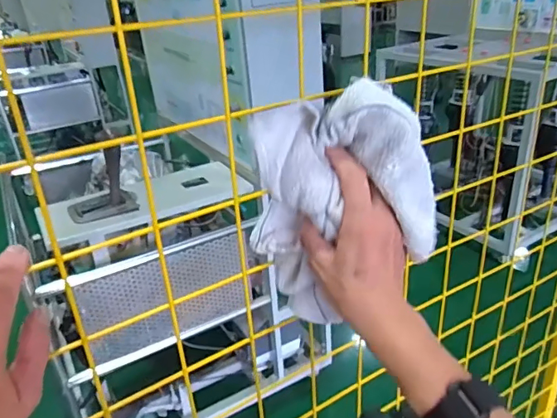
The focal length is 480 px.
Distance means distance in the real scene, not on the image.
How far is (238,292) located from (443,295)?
98.0cm

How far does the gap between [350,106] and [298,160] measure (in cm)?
5.6

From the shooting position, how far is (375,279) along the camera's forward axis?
1.190 ft

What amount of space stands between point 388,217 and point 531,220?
2318mm

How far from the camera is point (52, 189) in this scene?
2089mm

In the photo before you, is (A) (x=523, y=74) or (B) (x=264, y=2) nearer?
(B) (x=264, y=2)

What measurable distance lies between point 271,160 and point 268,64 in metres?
0.985

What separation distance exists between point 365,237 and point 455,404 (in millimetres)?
127

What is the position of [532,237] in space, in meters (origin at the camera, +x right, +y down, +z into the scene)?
(1.180, 0.133, 2.236)

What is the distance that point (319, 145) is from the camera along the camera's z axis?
1.231ft

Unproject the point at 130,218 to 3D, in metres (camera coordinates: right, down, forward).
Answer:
(-0.376, 0.024, 1.223)

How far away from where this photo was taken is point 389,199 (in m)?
0.367

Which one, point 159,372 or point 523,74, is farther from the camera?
point 523,74

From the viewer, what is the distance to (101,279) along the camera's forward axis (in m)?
1.256

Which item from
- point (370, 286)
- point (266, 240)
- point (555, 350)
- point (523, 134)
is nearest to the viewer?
point (370, 286)

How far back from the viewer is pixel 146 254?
133.3 cm

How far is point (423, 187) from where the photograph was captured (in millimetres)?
383

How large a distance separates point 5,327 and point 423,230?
298 millimetres

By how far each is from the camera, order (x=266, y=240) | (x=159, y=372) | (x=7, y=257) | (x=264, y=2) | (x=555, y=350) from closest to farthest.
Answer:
(x=7, y=257) → (x=266, y=240) → (x=555, y=350) → (x=264, y=2) → (x=159, y=372)

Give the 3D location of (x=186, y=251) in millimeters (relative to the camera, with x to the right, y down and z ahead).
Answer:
(-259, 121, 1361)

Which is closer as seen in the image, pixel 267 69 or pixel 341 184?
pixel 341 184

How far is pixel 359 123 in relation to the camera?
35.7 cm

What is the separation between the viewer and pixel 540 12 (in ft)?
8.022
